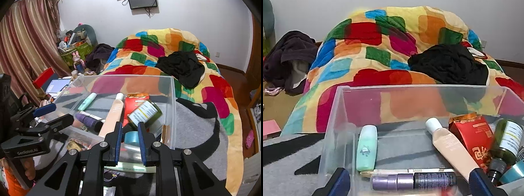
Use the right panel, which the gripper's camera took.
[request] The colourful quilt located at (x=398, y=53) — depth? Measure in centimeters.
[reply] Around 68.6 cm.
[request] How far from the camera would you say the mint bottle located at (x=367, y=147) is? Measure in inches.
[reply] Around 8.2 in.
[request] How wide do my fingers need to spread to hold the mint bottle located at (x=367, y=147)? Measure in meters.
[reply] Around 0.025 m.
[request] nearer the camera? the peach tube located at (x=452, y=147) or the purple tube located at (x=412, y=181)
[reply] The purple tube.
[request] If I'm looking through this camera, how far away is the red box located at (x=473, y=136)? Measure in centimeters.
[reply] Around 22.9 cm.
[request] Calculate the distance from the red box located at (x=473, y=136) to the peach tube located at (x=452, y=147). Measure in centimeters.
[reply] Around 3.9 cm.
